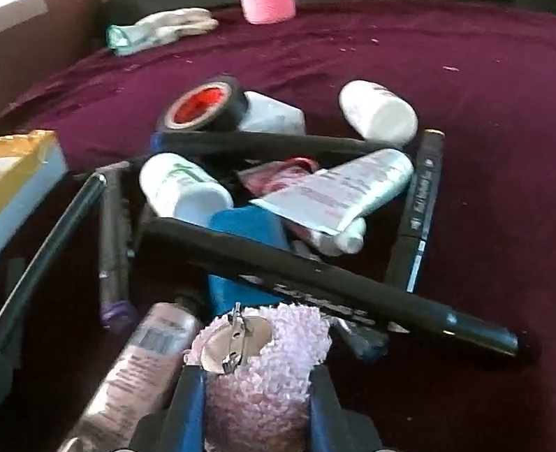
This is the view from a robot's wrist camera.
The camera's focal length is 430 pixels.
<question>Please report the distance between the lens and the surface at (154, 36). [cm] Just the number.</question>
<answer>61.2</answer>
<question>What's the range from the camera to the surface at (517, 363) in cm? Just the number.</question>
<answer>13.7</answer>
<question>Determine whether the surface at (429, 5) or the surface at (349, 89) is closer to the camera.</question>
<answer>surface at (349, 89)</answer>
